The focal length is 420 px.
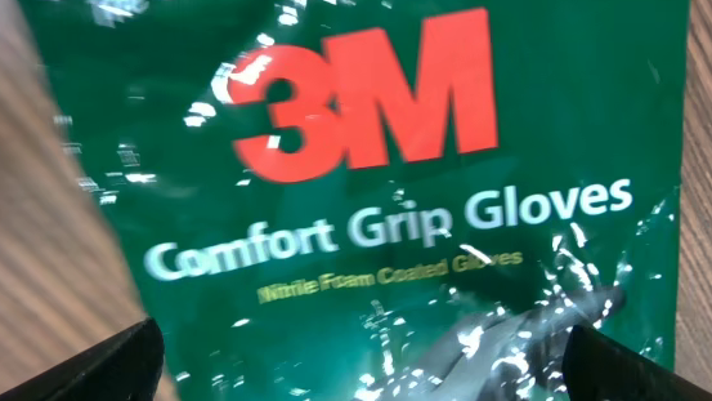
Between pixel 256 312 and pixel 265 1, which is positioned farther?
pixel 256 312

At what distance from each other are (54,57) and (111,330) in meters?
0.076

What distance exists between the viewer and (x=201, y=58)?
9.7 cm

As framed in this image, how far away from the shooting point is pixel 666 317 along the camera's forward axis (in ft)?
0.395

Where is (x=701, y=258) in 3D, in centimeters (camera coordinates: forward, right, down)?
(11.7, 9.9, 1.7)

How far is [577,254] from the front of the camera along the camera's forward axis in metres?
0.110

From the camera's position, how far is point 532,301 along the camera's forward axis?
0.112m

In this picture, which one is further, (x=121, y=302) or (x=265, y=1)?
(x=121, y=302)

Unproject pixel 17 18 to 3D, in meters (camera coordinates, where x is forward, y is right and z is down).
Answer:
(0.099, -0.081, -0.043)

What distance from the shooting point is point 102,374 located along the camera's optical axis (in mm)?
75

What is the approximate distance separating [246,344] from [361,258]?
4.2cm

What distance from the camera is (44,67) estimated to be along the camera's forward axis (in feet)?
0.326

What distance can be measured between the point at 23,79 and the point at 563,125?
134 mm

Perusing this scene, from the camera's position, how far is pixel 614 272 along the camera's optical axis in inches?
4.44

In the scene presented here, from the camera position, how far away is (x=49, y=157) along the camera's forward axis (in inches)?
4.29

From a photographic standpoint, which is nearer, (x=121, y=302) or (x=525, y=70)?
(x=525, y=70)

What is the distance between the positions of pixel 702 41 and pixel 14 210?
184 millimetres

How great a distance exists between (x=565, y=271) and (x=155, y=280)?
11.1 cm

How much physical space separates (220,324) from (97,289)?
3.7 centimetres

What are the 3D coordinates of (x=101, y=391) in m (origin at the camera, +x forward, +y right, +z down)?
(0.076, -0.046, 0.034)

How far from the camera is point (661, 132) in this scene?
0.342ft
